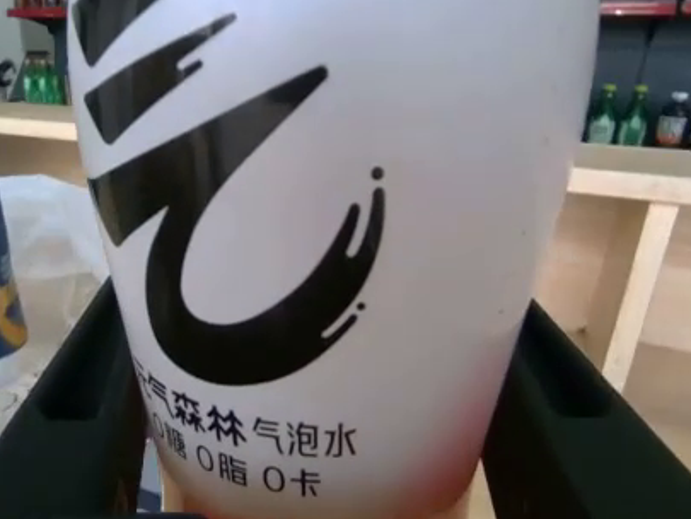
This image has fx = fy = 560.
Input: Tell me how far into the scene point [528, 347] sits, measured from the camera. Report lengths in metres. Leave out the unit.
Output: 0.10
Input: Guess how far point [560, 473] is from the lens. Report lengths in metres. Leave out the unit.
Output: 0.08
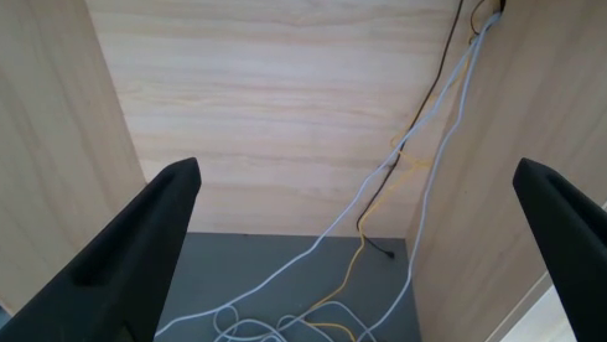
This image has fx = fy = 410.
Input: Tell me how far into the scene point [383, 8] sits, measured from the camera. Report lengths in metres. Leave out the unit.
Output: 0.77
Input: Guess how far point [595, 14] is from the lens. Report lengths in metres. Leave out the unit.
Output: 0.50
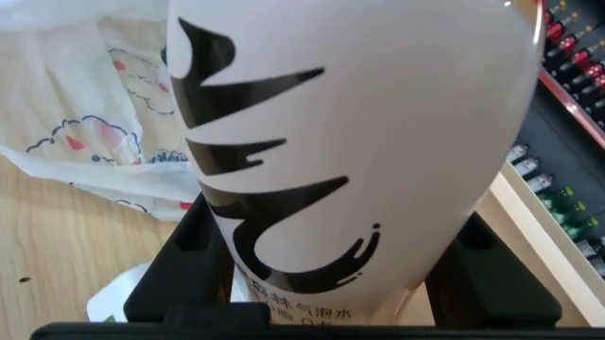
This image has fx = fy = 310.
Input: Tell me how far into the scene point [35, 95] sits, measured from the camera. Report lengths in metres. Leave out the unit.
Output: 0.23
Input: Guess how far point [116, 91] is from the lens. Report lengths in metres. Leave out the unit.
Output: 0.28
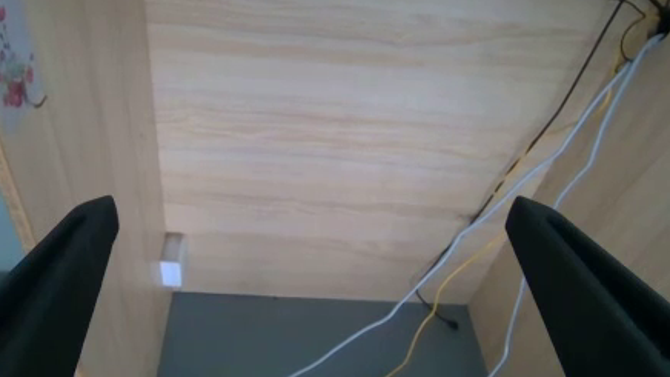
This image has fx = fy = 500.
Input: Tell me how far into the scene point [389, 59] sits, measured from the camera. Report lengths in metres. Leave out the unit.
Output: 0.83
Input: Guess how far point [109, 71] is from the lens. Report lengths in metres. Leave out the unit.
Output: 0.56
